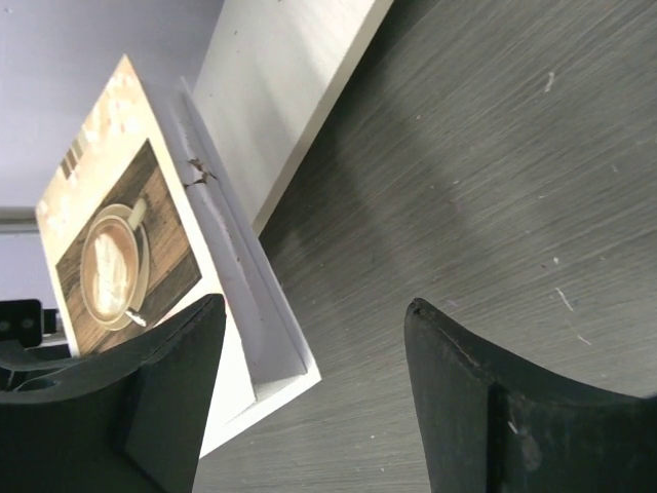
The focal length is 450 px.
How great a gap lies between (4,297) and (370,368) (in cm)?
70.4

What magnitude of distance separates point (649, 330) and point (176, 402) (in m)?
0.257

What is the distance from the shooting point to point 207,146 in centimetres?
25.5

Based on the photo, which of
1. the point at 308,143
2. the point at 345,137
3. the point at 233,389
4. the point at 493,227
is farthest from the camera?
the point at 345,137

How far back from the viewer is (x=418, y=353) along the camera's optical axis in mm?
130

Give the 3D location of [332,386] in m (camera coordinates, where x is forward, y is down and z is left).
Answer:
(0.449, 0.142, -0.003)

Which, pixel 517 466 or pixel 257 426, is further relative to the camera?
pixel 257 426

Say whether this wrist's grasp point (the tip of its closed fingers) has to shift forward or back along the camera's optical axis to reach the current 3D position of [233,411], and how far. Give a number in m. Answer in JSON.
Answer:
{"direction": "forward", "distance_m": 0.043}

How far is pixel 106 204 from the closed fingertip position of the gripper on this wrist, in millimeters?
185

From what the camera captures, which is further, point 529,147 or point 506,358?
point 529,147

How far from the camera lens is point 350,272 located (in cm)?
42.3

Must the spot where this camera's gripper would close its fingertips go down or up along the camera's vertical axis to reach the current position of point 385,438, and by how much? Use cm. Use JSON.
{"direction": "down", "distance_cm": 15.2}

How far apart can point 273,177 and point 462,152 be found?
0.540ft

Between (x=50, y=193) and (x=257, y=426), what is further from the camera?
(x=257, y=426)

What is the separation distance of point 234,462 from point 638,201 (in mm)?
573

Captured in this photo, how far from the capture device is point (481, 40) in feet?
1.027

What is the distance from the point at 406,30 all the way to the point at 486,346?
33.0 cm

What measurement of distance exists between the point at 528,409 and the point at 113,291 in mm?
254

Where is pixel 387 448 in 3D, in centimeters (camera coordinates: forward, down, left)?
(39.4, 18.0, -5.3)

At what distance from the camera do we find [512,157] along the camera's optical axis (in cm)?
30.0

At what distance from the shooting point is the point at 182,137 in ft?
0.816

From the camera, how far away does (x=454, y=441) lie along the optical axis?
3.78 inches

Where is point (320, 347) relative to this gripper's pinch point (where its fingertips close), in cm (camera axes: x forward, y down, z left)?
(31.1, 8.5, 0.3)

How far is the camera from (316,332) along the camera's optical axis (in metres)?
0.463

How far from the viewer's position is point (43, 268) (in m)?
0.818

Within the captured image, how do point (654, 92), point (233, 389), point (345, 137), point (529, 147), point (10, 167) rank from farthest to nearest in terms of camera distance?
point (10, 167)
point (345, 137)
point (529, 147)
point (654, 92)
point (233, 389)

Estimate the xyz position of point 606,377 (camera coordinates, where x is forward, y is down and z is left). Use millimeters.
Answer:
(262, 78, -164)
